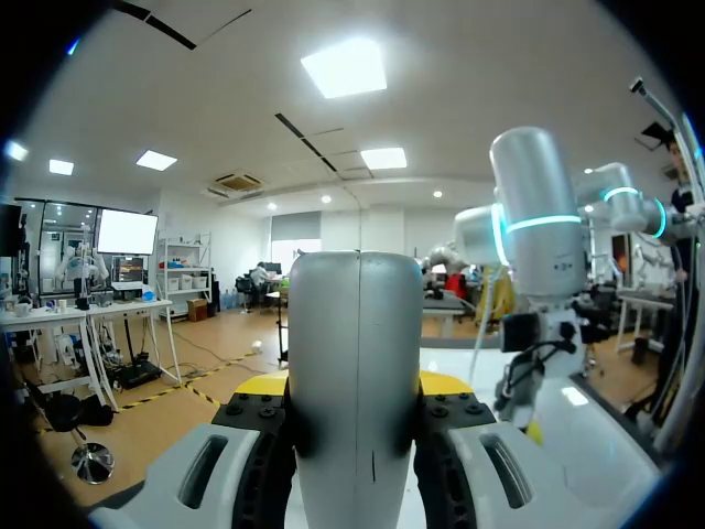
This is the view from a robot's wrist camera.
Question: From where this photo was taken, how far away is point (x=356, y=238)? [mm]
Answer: Approximately 5180 mm

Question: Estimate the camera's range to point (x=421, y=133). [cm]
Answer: Approximately 240.6 cm

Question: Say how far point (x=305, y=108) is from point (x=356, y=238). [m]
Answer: Approximately 3.434 m

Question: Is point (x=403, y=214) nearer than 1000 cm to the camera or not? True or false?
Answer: True

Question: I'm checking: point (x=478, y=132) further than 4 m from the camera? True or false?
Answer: False

